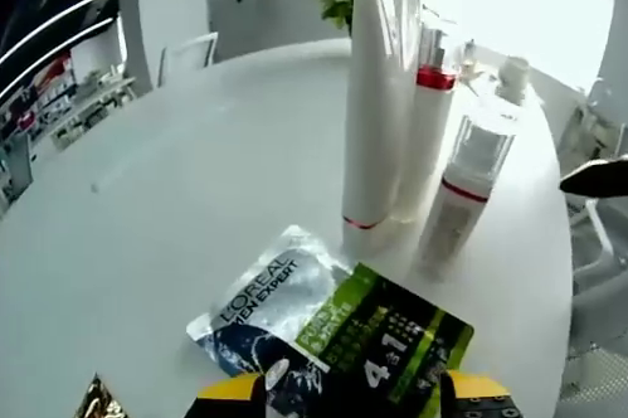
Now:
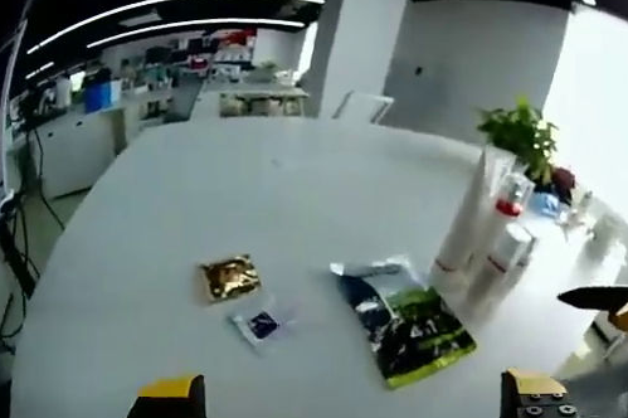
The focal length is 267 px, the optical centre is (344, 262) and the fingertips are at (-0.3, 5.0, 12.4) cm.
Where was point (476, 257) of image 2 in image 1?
[411, 183]
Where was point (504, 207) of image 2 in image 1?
[428, 78]
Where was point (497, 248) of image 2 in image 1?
[454, 159]
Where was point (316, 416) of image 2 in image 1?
out of view
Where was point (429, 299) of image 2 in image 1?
[365, 290]
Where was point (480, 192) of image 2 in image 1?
[382, 72]
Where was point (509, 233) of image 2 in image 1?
[473, 126]
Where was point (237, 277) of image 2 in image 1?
out of view
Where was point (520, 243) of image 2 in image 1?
[499, 139]
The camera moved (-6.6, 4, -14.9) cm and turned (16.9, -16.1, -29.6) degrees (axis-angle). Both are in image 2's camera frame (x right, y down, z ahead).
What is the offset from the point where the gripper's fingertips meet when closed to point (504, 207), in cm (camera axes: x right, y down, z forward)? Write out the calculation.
Match in image 1: (428, 78)
Lens distortion: too large to triangulate
Depth by eye: about 27.0 cm
Right of the camera: about 18.9 cm
Down from the camera: about -6.6 cm
From the fingertips = (right, down, depth) - fingertips = (18.9, -6.6, 27.0) - (-0.3, 5.0, 12.4) = (19.2, -11.6, 14.6) cm
Between the fingers? no
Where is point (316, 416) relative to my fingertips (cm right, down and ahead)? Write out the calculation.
Match in image 1: out of view, so can't triangulate
Depth by eye: about 18.5 cm
Right of the camera: about -2.2 cm
Down from the camera: about 12.1 cm
From the fingertips = (right, down, depth) - fingertips = (-2.2, 12.1, 18.5) - (-0.3, 5.0, 12.4) = (-1.9, 7.1, 6.1) cm
Between the fingers? no
